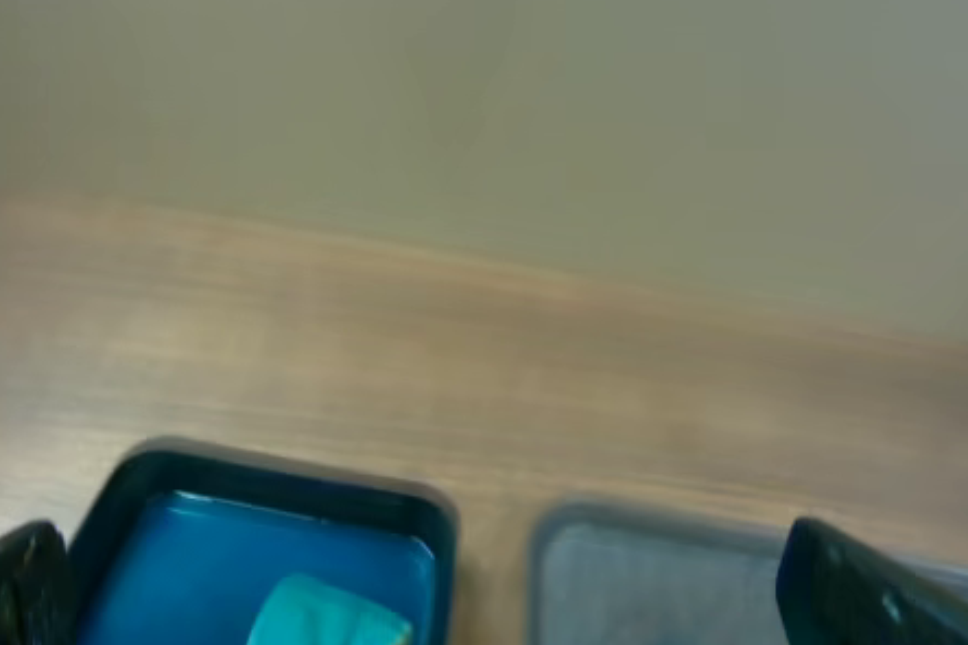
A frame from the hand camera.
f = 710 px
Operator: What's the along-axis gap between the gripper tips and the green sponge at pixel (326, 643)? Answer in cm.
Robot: About 15.0 centimetres
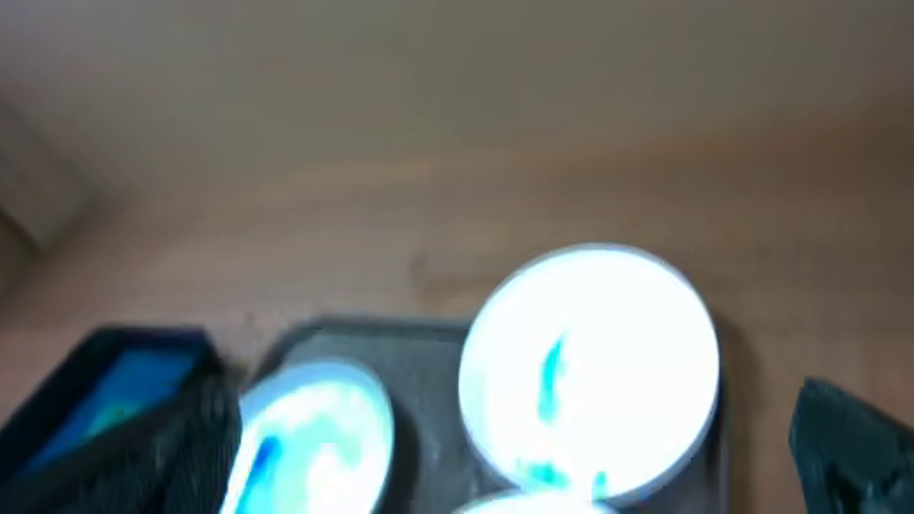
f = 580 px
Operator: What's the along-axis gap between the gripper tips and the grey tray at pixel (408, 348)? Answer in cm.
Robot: About 33.0 centimetres
